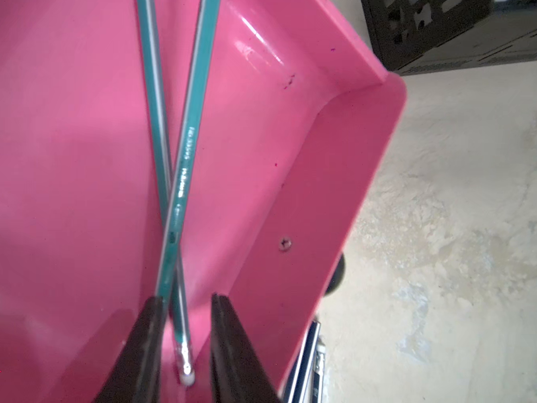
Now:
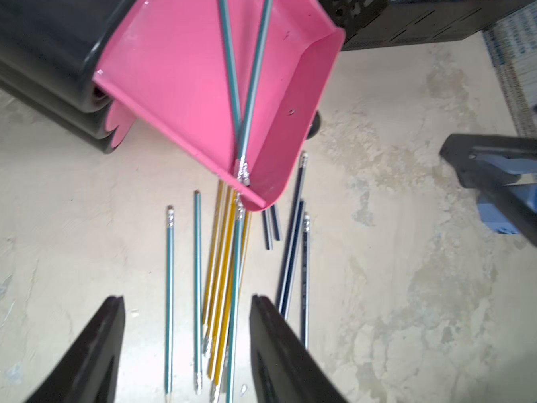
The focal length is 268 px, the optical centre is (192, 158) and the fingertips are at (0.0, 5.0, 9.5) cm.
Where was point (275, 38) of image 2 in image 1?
[266, 87]
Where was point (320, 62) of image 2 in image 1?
[361, 132]
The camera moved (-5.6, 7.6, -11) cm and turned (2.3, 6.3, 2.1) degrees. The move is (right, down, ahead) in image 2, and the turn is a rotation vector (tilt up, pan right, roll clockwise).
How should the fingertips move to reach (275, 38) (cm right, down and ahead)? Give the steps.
Same point in image 1: (266, 87)
Lens distortion: small, but non-square pixels can throw off triangulation
Estimated depth ≈ 23.5 cm
Right of the camera ≈ 7.3 cm
Down from the camera ≈ -9.9 cm
Offset = (right, down, depth) - fingertips = (7.3, -9.9, 23.5) - (0.0, 5.0, 9.5) = (7.3, -14.9, 14.0) cm
Between the fingers? no
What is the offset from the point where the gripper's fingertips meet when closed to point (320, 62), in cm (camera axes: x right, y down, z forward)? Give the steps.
Same point in image 1: (361, 132)
Lens distortion: small
Corrected for the turn = (361, 132) rotated by (-2.3, -6.3, -2.1) degrees = (321, 139)
Disparity in y = 139 - 62 = 77 px
Pixels from centre = 139 - 158 = -19 px
Depth = (focal length · move down - pixels from centre · move ahead) / disparity = (268 · 7.6 - (-19) · (-11)) / 77 = (2036.8 - 209) / 77 = 1827.8 / 77 = 23.7 cm
Right of the camera ≈ 11.4 cm
Down from the camera ≈ -8.0 cm
Offset = (right, down, depth) - fingertips = (11.4, -8.0, 23.7) - (0.0, 5.0, 9.5) = (11.4, -13.0, 14.2) cm
Between the fingers? no
